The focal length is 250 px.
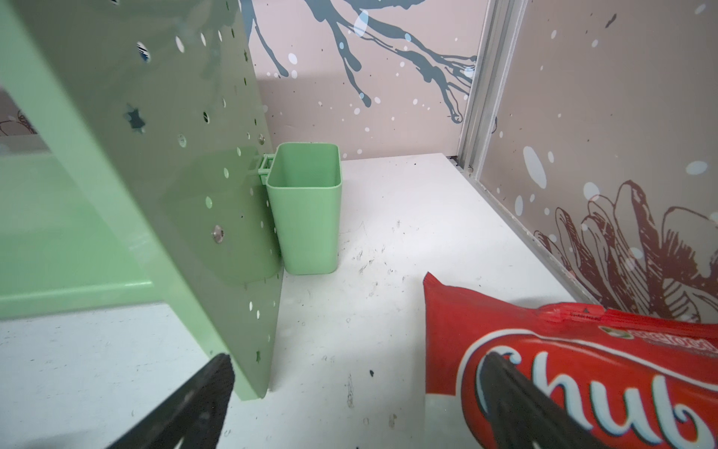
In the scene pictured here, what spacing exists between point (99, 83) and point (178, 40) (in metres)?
0.056

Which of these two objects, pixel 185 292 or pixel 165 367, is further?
pixel 165 367

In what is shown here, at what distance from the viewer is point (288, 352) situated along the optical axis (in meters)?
0.204

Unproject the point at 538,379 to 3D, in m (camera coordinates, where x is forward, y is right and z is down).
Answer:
(0.131, 0.094, 0.077)

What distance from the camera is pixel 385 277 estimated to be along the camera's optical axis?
262 millimetres

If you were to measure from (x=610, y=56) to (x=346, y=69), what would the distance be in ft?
1.057

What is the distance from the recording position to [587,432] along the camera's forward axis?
6.2 centimetres

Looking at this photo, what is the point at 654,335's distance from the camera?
0.152 m

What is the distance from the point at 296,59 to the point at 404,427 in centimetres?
44.9

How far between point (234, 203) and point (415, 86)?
386mm

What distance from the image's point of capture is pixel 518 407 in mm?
74

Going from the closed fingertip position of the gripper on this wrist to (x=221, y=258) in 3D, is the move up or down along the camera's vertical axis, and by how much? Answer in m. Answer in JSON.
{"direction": "up", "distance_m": 0.032}

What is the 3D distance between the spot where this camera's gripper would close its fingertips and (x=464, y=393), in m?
0.085

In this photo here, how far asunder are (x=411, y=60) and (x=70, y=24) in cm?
42.9

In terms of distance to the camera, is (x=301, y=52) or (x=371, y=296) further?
(x=301, y=52)

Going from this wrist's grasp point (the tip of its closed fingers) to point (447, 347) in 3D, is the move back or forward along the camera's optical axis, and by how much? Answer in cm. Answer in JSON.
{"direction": "forward", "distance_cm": 6.7}

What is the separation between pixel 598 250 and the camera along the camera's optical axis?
27.9 centimetres

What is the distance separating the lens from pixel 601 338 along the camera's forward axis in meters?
0.145

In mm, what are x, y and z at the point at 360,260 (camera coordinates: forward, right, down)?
(282, 3, 42)

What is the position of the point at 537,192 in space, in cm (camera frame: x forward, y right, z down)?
(35.6, 25.3, -3.6)

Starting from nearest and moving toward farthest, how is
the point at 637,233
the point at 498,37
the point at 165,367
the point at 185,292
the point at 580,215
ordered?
the point at 185,292
the point at 165,367
the point at 637,233
the point at 580,215
the point at 498,37

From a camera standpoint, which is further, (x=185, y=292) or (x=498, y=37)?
(x=498, y=37)

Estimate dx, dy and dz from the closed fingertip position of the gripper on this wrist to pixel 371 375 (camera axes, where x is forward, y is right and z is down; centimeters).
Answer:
(9.6, 1.1, 5.9)

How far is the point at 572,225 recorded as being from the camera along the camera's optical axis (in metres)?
0.308

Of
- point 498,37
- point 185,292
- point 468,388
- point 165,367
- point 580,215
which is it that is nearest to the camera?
point 185,292

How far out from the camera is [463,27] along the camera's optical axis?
1.287 ft

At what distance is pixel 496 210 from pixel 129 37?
0.411 m
